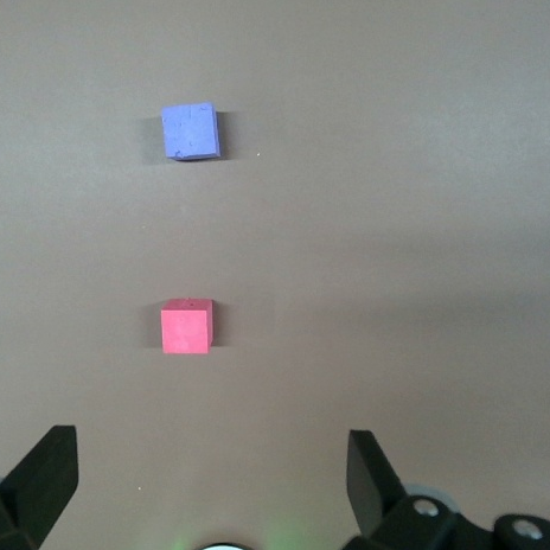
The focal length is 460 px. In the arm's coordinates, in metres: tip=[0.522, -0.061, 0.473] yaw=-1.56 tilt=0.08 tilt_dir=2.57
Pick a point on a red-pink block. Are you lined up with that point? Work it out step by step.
Red-pink block: at (186, 318)
Going straight down, the gripper lands at: (250, 273)
Error right in the picture ≈ -0.082 m
Error up in the picture ≈ -0.049 m
Picture right, in the arm's axes = (cos(yaw), sin(yaw)) = (cos(-1.56), sin(-1.56)) = (0.011, -1.000)
Picture up, in the arm's axes = (-sin(yaw), cos(yaw)) = (1.000, 0.011)
Move = error right · picture right + error up · picture up = -0.082 · (0.011, -1.000) + (-0.049) · (1.000, 0.011) = (-0.050, 0.081) m
Goal = tip + move = (0.522, -0.061) + (-0.050, 0.081) = (0.472, 0.020) m
Length of the move = √((-0.050)² + 0.081²) = 0.095 m
Lined up (within 0.02 m)? 0.095 ≥ 0.02, so no
